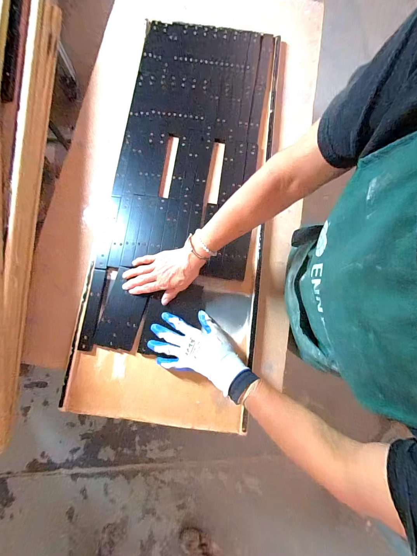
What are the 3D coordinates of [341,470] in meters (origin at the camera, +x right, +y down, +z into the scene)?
(0.166, 0.240, 0.301)

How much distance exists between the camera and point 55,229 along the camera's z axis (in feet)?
2.339

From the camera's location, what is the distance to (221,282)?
58.0 cm

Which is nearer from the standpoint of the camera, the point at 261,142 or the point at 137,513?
the point at 261,142

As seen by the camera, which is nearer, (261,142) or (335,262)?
(335,262)

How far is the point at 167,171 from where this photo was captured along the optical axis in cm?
63.2

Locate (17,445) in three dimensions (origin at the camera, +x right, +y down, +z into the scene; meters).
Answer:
(-1.005, 0.885, 1.271)

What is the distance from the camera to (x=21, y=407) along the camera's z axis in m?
1.279

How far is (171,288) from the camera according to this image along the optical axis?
20.82 inches

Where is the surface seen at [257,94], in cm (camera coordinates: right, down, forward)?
(14.0, -52.1, 68.7)

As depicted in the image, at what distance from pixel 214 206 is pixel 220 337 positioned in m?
0.327

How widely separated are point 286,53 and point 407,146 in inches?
31.02

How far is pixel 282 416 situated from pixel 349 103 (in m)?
0.417

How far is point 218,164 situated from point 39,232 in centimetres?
53.3

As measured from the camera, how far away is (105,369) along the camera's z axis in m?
0.545

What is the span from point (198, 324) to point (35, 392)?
126.8cm

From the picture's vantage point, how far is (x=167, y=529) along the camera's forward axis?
1.224 metres

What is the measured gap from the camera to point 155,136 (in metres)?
0.655

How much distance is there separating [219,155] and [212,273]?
323 mm

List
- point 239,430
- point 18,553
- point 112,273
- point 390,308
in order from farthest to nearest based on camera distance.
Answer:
1. point 18,553
2. point 112,273
3. point 239,430
4. point 390,308

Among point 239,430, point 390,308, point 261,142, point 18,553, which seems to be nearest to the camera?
point 390,308

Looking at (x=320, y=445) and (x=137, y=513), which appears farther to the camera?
(x=137, y=513)

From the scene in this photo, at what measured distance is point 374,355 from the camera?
21.7 cm
